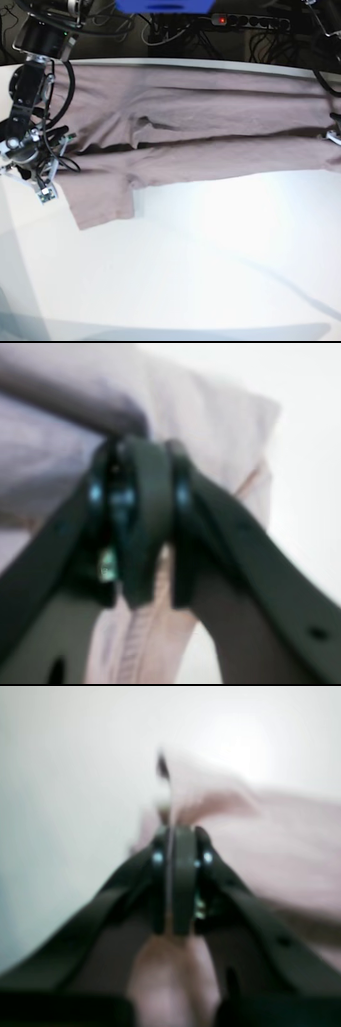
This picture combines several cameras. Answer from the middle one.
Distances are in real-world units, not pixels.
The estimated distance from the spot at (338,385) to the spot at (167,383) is 0.083 m.
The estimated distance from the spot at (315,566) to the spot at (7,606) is 0.162 m.
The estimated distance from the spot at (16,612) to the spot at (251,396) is 0.128 m.
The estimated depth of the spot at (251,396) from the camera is 0.159 m.
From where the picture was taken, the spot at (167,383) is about 0.141 m away.
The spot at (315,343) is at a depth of 0.166 m.
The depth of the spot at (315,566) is 0.195 m.
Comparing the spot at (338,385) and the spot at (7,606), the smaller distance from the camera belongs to the spot at (7,606).
